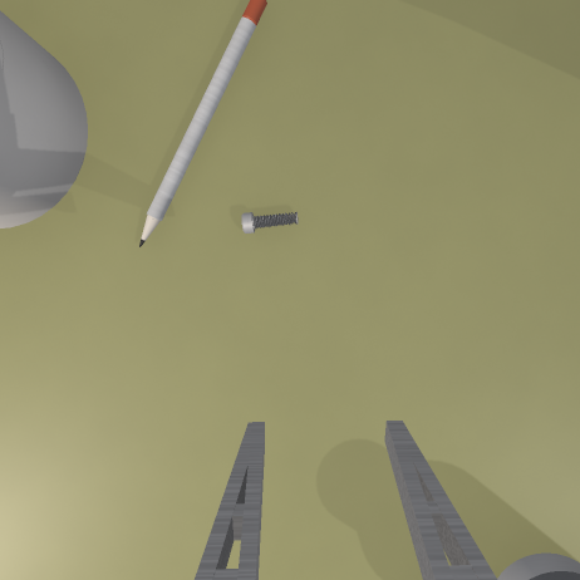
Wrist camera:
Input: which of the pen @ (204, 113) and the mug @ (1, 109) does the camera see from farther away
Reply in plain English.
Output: The pen is more distant.
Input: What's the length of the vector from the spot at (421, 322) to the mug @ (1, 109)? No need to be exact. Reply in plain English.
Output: It comes to 19 cm.
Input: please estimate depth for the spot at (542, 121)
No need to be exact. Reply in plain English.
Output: Roughly 23 cm.
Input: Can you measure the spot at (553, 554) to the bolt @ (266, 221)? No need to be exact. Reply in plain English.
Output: That's roughly 20 cm.
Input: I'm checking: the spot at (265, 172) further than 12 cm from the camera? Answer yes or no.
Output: Yes.
